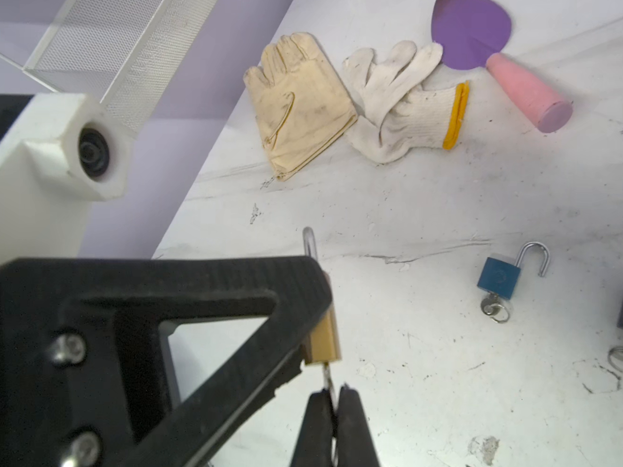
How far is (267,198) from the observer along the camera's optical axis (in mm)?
433

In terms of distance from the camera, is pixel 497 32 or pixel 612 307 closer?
pixel 612 307

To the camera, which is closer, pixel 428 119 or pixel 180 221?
pixel 428 119

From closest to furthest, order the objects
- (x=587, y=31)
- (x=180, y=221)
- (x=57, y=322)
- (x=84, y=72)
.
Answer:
(x=57, y=322) → (x=587, y=31) → (x=84, y=72) → (x=180, y=221)

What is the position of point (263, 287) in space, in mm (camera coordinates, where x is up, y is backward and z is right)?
(-14, -89, -13)

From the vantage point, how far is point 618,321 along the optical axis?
0.197 meters

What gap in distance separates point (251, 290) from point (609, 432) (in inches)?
9.73

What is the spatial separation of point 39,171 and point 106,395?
0.080 metres

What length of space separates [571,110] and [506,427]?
0.225 metres

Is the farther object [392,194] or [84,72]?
[84,72]

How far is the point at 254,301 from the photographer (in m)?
0.092

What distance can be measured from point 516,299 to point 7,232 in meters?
0.290

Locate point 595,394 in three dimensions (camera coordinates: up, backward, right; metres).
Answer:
(-0.098, -0.197, 0.185)

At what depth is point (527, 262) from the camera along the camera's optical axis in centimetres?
23.9

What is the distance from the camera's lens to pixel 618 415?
18.8 centimetres

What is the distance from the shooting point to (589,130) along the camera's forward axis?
0.241 metres

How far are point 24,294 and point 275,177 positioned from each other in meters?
0.367

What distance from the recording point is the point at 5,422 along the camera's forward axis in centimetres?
6.9

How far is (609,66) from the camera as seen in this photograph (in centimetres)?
24.6

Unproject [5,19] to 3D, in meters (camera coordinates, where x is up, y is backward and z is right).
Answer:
(0.227, -0.374, -0.343)

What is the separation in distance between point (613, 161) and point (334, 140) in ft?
0.875

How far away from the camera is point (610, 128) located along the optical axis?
0.766ft

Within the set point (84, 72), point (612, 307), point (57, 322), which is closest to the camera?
point (57, 322)
